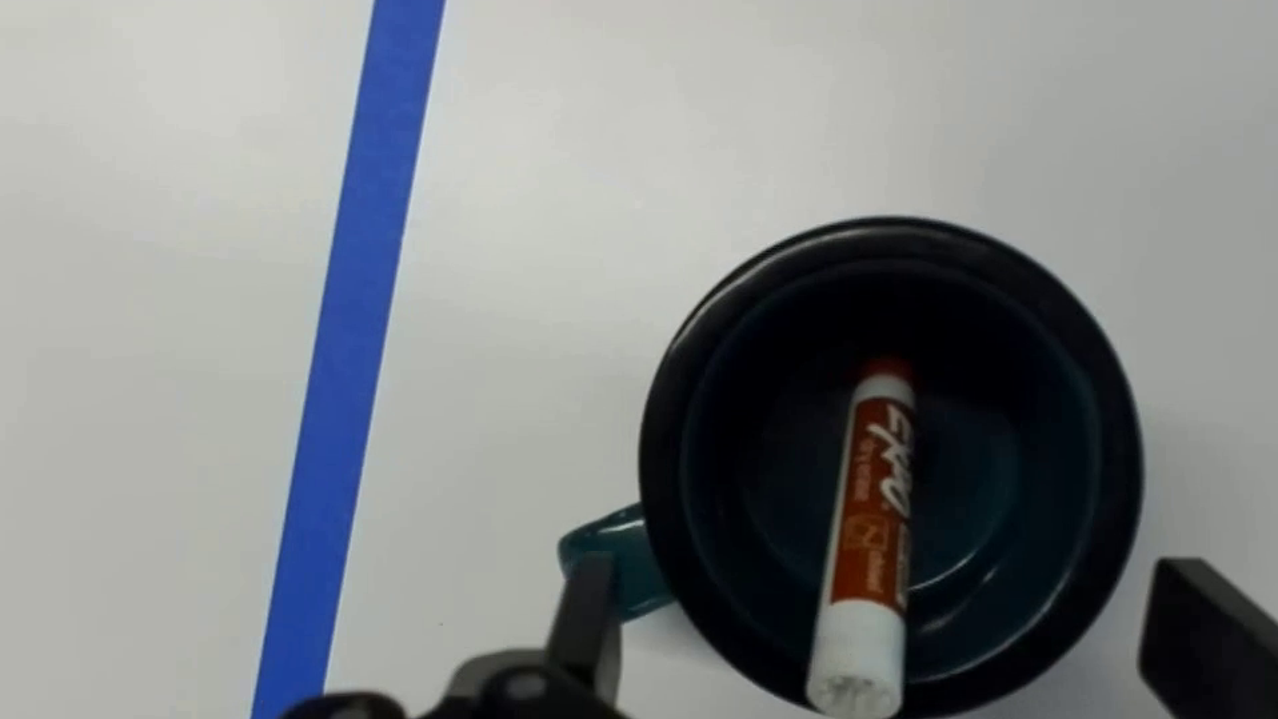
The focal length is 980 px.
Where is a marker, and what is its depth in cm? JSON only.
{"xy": [873, 530], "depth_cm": 20.8}
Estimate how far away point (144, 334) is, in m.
0.33
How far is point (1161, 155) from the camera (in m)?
0.27
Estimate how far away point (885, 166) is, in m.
0.28
